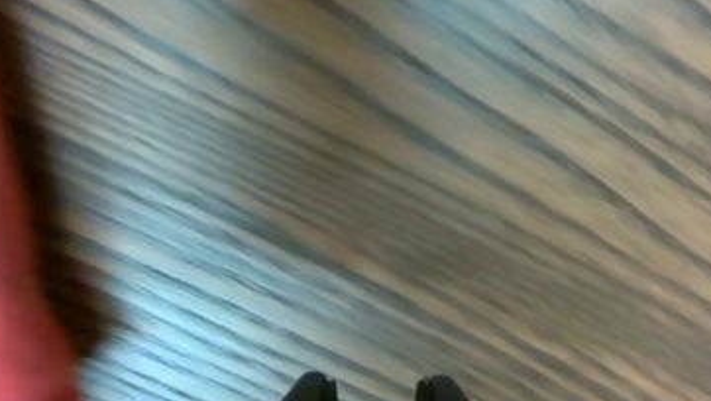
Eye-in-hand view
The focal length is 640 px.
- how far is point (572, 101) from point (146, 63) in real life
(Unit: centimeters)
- about 7.4 cm
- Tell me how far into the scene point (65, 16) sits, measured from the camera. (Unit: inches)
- about 4.1 in
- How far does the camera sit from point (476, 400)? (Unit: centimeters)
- about 13.0 cm
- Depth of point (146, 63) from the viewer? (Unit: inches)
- about 4.2 in
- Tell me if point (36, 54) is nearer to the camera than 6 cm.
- no
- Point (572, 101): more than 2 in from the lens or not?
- yes
